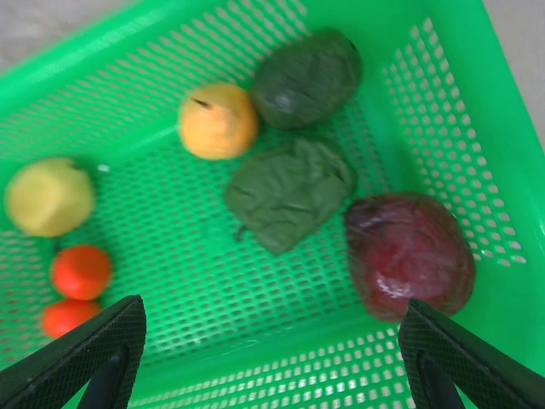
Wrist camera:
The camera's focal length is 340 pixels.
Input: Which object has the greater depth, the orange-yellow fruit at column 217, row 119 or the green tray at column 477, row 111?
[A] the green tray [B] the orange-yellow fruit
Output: [B]
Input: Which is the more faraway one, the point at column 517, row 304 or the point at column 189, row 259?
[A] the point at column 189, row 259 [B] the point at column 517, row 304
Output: [A]
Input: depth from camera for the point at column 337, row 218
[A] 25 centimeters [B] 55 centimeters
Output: [A]
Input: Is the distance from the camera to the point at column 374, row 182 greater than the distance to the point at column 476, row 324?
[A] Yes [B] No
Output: [A]
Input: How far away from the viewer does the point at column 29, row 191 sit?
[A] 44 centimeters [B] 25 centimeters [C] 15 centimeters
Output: [B]
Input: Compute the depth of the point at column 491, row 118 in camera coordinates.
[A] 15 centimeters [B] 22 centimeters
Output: [A]
